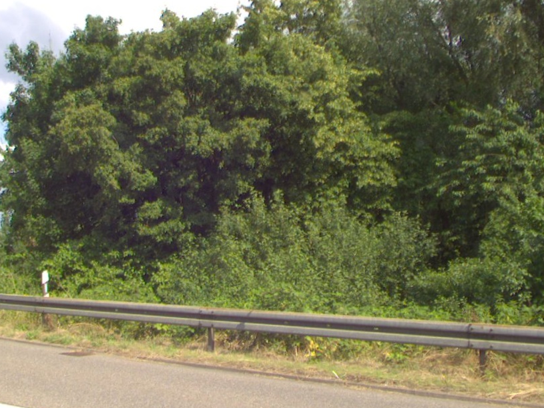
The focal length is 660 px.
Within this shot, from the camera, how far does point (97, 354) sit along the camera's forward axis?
1024cm

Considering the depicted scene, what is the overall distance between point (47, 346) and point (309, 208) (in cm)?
1441

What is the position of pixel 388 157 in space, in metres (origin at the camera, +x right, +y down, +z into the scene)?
(4.19, -1.62, 25.42)

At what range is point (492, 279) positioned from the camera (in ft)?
43.4

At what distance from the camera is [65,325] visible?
42.8ft

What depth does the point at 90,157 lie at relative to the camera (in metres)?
25.2

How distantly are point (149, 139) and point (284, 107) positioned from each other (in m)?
5.19

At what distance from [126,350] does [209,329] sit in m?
1.44

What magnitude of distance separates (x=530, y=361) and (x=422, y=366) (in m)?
1.31

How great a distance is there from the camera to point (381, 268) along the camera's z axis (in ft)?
68.7

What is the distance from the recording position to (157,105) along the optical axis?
2265 cm

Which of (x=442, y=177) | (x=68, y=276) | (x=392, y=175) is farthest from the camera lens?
(x=392, y=175)

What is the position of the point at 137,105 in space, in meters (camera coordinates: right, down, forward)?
(-4.80, -3.38, 23.14)

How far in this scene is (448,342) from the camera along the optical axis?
8.54 metres

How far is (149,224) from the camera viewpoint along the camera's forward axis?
73.2ft

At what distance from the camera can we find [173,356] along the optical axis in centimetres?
1001

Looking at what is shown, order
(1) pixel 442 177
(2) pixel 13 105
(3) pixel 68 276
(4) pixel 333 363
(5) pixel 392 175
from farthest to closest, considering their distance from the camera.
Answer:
(2) pixel 13 105, (5) pixel 392 175, (1) pixel 442 177, (3) pixel 68 276, (4) pixel 333 363

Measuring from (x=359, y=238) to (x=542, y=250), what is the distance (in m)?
9.68

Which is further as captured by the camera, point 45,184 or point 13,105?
point 13,105

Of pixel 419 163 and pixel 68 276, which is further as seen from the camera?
pixel 419 163

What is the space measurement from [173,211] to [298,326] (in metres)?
13.0

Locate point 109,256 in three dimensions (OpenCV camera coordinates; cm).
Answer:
(-560, 173, 2196)

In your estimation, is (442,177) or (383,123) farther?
(383,123)
